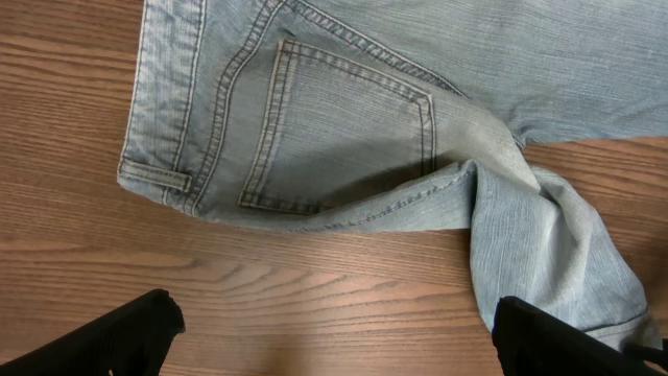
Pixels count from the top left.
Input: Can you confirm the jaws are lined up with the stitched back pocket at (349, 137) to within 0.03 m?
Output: yes
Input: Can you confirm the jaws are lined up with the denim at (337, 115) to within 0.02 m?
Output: yes
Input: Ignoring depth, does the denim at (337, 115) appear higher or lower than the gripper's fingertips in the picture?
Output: higher
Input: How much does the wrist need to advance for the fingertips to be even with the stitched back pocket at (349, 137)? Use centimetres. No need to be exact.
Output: 19 cm
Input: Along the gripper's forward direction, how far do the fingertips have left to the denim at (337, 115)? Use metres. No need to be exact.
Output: 0.19 m
